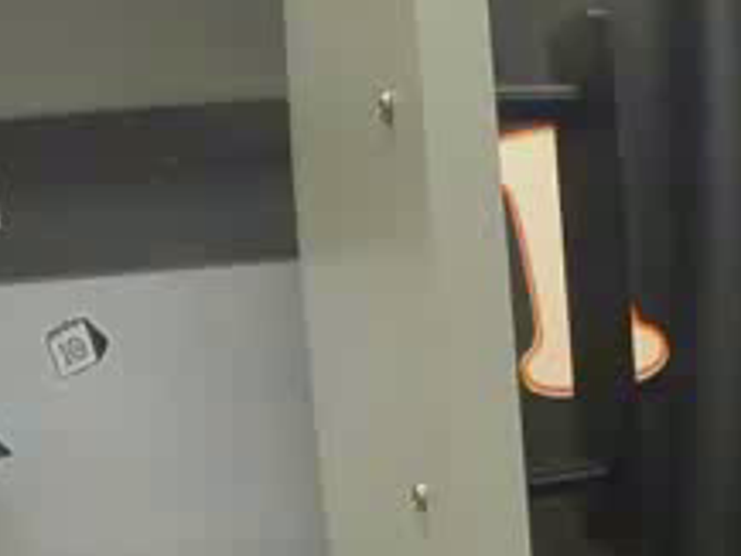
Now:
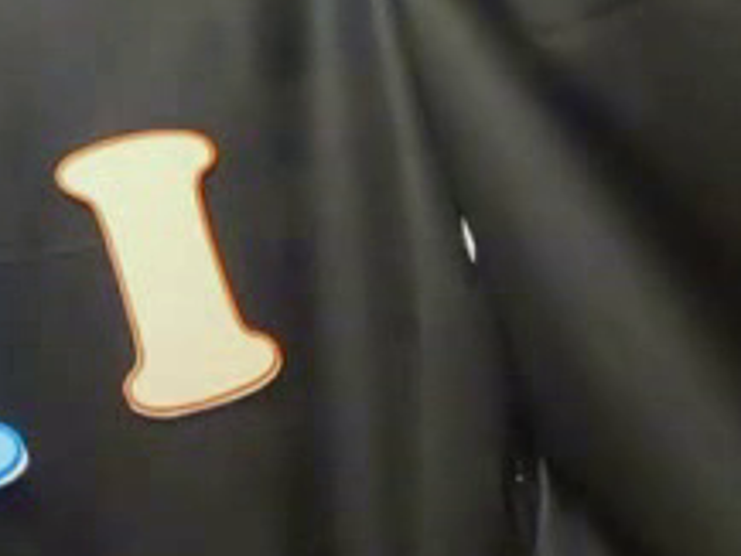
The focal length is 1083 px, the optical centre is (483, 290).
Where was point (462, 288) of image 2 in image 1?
out of view
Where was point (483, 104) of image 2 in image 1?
out of view
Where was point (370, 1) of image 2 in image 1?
out of view
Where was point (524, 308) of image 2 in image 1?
out of view
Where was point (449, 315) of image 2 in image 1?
out of view
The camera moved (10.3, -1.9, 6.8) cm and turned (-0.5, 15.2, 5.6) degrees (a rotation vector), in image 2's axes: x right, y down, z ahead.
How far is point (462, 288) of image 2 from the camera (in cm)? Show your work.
In image 1: out of view, so can't triangulate
Estimated depth ≈ 118.4 cm
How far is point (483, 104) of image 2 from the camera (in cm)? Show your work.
In image 1: out of view, so can't triangulate
Estimated depth ≈ 113.4 cm
